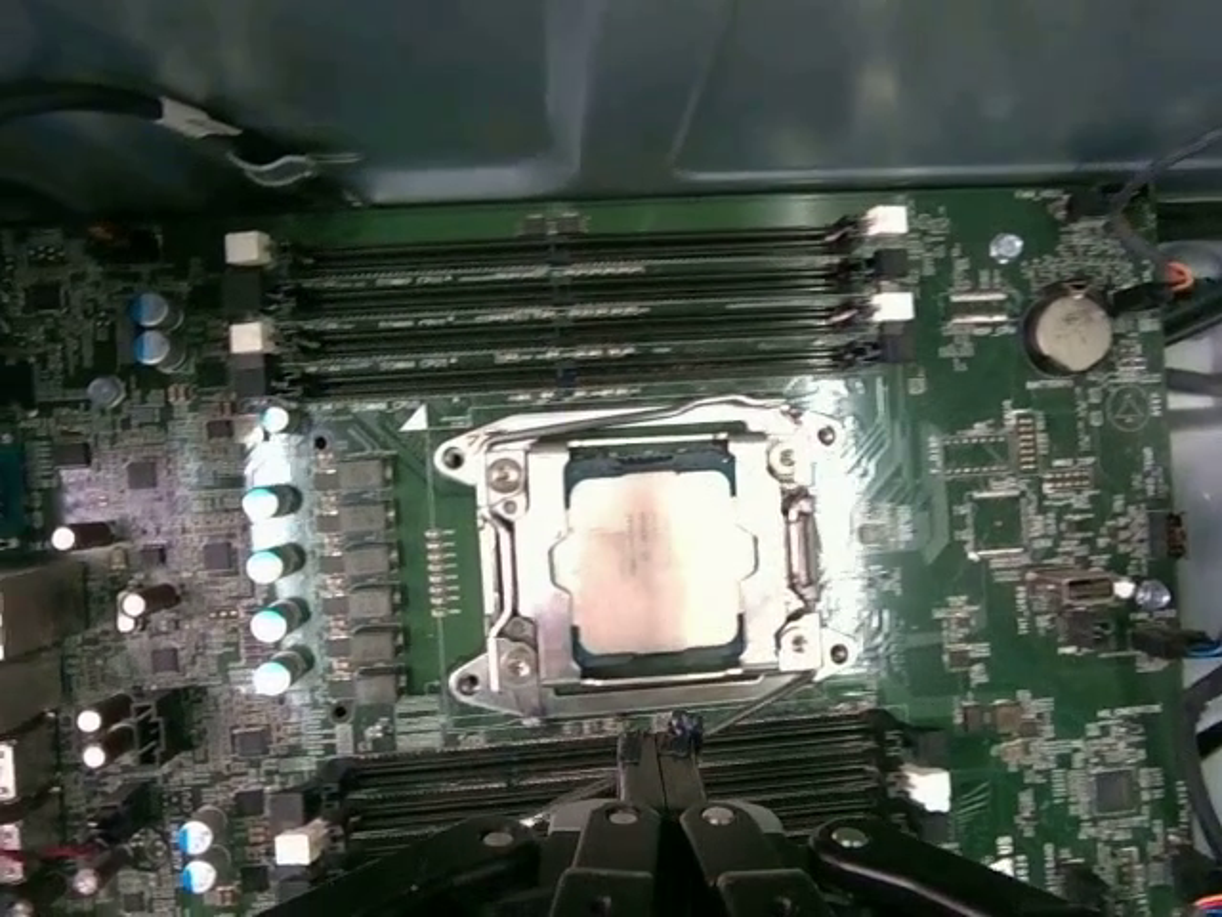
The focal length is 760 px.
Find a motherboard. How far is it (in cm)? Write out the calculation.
Location: (396, 505)
Opposite edges: (593, 204), (594, 783)
Span in the image = √((594 - 593)² + (783 - 204)²) = 579 px
True span ≈ 14.5 cm
Distance = focal length × true span / span in the image = 760 × 14.5 / 579 = 19.0 cm
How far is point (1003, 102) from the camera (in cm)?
15.5
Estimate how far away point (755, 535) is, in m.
0.188
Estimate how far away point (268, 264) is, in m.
0.174
